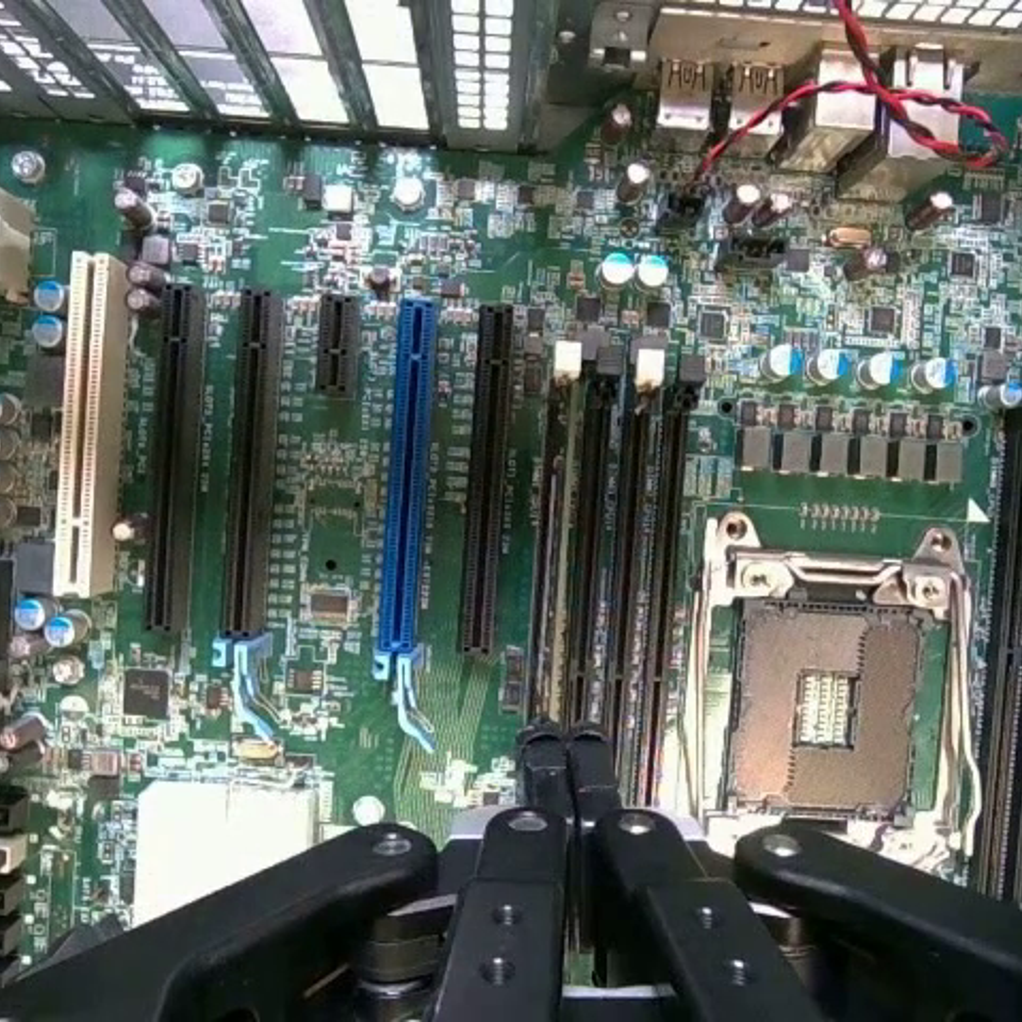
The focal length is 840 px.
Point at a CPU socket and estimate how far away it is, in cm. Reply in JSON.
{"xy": [818, 705], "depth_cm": 22.4}
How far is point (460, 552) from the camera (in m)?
0.223
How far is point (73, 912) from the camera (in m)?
0.224
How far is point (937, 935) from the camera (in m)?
0.084
